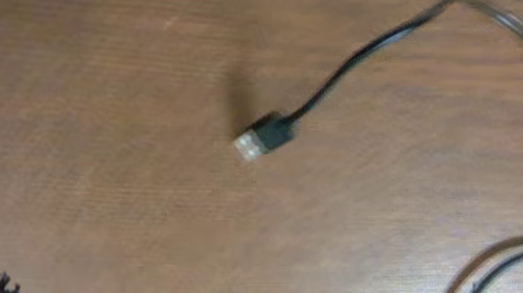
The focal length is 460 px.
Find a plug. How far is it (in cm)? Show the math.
Pixel: (271, 132)
Edges: (238, 151), (287, 122)
Size in the image = sqrt((287 - 238)^2 + (151 - 122)^2) = 57 px
True size: about 2.7 cm
Distance = focal length * true size / size in the image = 460 * 2.7 / 57 = 21.8 cm
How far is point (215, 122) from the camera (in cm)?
20.7
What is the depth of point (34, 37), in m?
0.195
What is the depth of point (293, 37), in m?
0.208
